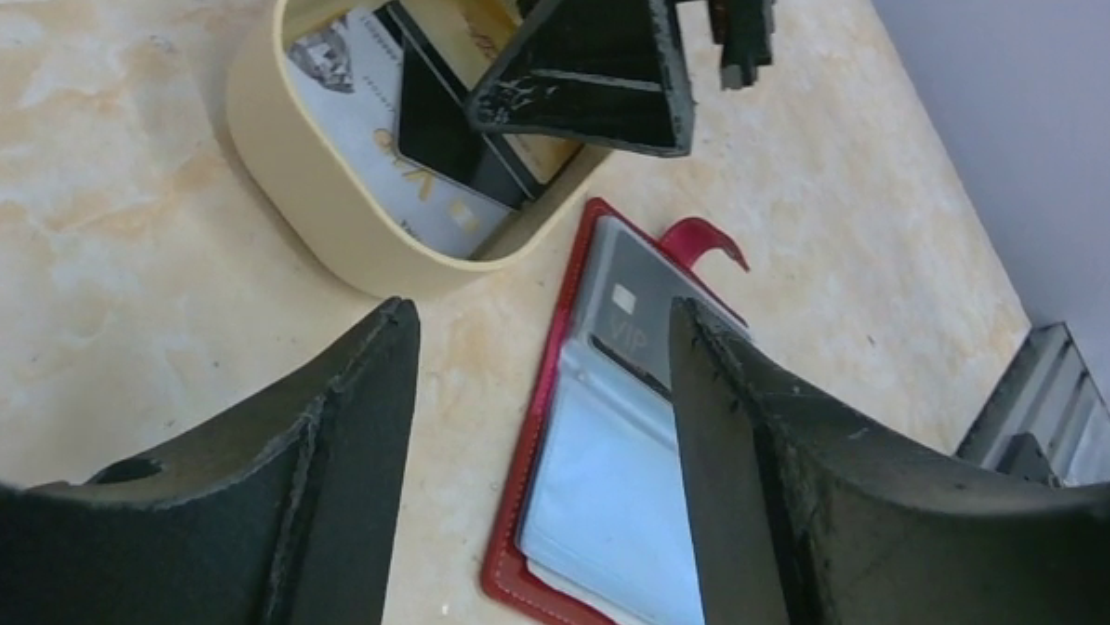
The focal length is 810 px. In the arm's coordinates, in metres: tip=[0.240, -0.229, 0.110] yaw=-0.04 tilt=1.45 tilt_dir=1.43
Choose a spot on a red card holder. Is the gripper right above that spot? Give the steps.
Red card holder: pixel (508, 583)
Spot straight below the gripper: (306, 433)
Error right in the image ≈ 0.069 m
Error up in the image ≈ -0.031 m
Image right, in the arm's axes = (cos(yaw), sin(yaw)) = (cos(-0.04), sin(-0.04)) = (0.999, -0.040)
Image up, in the arm's axes = (-sin(yaw), cos(yaw)) = (0.040, 0.999)
Move = error right × image right + error up × image up = 0.069 × (0.999, -0.040) + (-0.031) × (0.040, 0.999) = (0.068, -0.034) m
New position = tip + move = (0.240, -0.229) + (0.068, -0.034) = (0.308, -0.263) m
Distance to move = √(0.068² + (-0.034)²) = 0.076 m
Lined up (within 0.02 m)? 0.076 ≥ 0.02, so no
